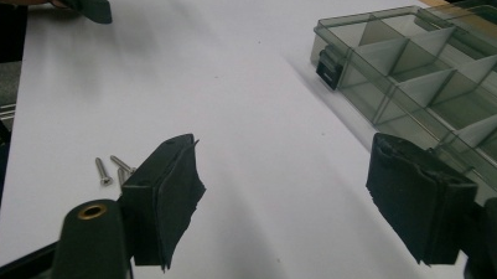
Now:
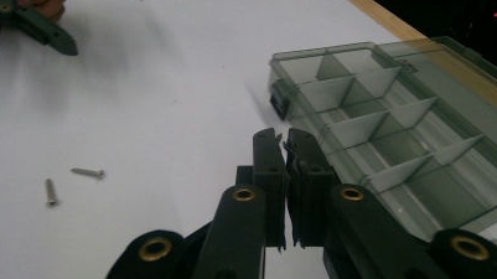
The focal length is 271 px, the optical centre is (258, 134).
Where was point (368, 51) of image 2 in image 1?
[412, 16]
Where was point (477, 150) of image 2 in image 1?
out of view
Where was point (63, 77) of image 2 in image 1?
[94, 59]
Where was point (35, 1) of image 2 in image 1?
out of view
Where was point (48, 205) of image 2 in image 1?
[102, 183]
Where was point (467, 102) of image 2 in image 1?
out of view
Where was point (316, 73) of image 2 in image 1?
[359, 41]
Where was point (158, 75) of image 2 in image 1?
[192, 52]
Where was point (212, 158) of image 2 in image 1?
[266, 130]
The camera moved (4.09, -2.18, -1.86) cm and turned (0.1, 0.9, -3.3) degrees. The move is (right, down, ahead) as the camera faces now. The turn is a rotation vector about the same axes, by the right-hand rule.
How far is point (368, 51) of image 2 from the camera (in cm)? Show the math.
In image 1: (412, 16)
Lens distortion: small
Corrected for the turn = (412, 16) rotated by (-0.1, -0.9, 3.3) degrees = (413, 26)
Shift in x = 413 - 368 = 45 px
Pixels from centre = 413 - 258 = 155 px
Depth = (focal length × move right - pixels from centre × move ahead) / shift = (271 × 4.09 - 155 × (-1.86)) / 45 = (1108.39 - (-288.3)) / 45 = 1396.69 / 45 = 31.0 cm
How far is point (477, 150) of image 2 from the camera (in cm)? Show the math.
In image 1: out of view, so can't triangulate
Depth ≈ 22.6 cm
